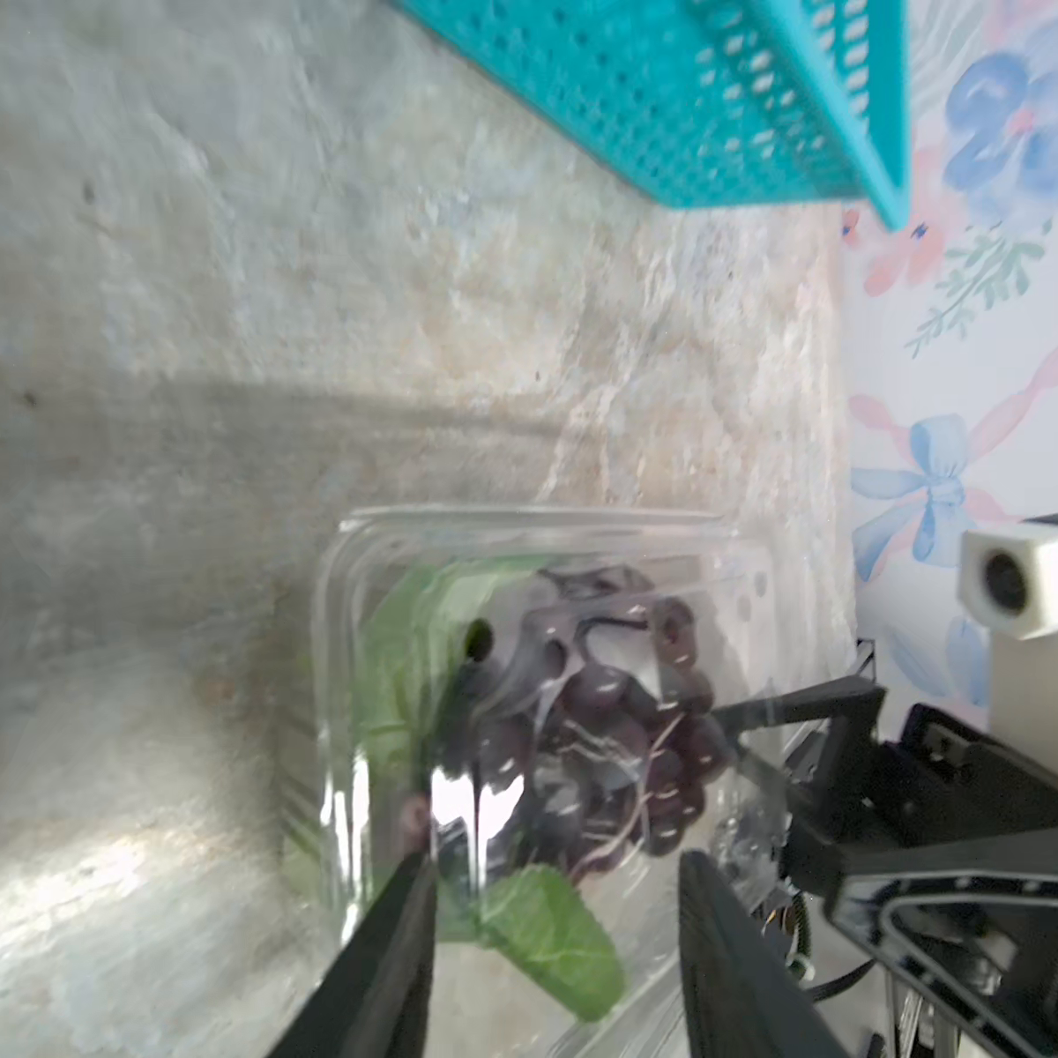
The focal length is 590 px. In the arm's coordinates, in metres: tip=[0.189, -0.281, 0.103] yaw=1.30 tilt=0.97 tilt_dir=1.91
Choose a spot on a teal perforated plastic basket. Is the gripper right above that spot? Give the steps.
Teal perforated plastic basket: at (728, 100)
Going straight down, the gripper lands at: (286, 752)
Gap right in the picture ≈ 0.111 m
Gap up in the picture ≈ 0.188 m
Picture right, in the arm's axes = (cos(yaw), sin(yaw)) = (cos(1.30), sin(1.30)) = (0.267, 0.964)
Picture up, in the arm's axes = (-sin(yaw), cos(yaw)) = (-0.964, 0.267)
Move = gap right × picture right + gap up × picture up = 0.111 × (0.267, 0.964) + 0.188 × (-0.964, 0.267) = (-0.152, 0.157) m
New position = tip + move = (0.189, -0.281) + (-0.152, 0.157) = (0.037, -0.124) m
Distance to move = √((-0.152)² + 0.157²) = 0.219 m
Lined up (within 0.02 m)? 0.219 ≥ 0.02, so no
